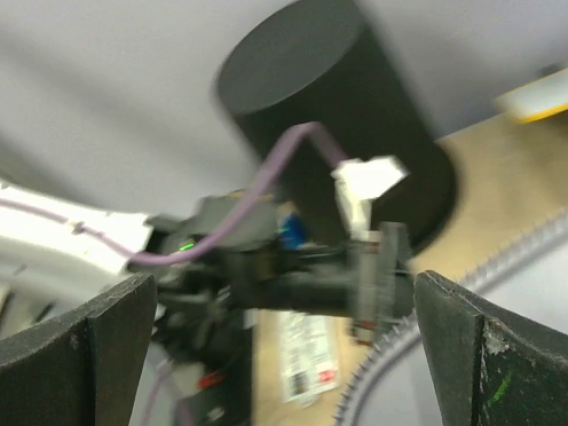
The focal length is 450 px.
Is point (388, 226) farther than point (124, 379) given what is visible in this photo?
Yes

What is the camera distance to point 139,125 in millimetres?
699

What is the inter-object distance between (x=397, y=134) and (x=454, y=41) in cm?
21.2

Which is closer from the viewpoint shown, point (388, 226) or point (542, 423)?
point (542, 423)

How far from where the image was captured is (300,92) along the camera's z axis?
413 mm

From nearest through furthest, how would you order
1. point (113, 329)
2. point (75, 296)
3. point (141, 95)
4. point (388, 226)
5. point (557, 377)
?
point (557, 377)
point (113, 329)
point (388, 226)
point (75, 296)
point (141, 95)

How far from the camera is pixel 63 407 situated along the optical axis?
0.286 ft

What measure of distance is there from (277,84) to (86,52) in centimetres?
32.4

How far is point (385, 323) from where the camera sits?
33.5 cm

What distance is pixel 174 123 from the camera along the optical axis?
27.44 inches

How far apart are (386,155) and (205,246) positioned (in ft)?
0.795

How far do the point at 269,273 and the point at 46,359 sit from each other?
0.266m

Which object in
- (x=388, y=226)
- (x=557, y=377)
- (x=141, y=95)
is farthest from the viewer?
(x=141, y=95)

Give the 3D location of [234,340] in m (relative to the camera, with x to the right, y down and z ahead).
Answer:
(-0.069, 0.177, 0.617)

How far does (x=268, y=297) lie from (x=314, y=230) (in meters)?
0.217

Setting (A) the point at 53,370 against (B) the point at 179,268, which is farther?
(B) the point at 179,268

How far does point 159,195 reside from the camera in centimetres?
81.4

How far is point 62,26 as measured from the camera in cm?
58.4

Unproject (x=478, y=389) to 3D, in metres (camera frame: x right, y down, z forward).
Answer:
(0.043, 0.040, 0.098)

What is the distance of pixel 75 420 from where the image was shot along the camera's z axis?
9.2cm

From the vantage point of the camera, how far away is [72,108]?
675 mm

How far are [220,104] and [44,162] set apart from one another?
431 mm

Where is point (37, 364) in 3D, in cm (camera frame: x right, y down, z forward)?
(-4.4, 2.7, 7.9)
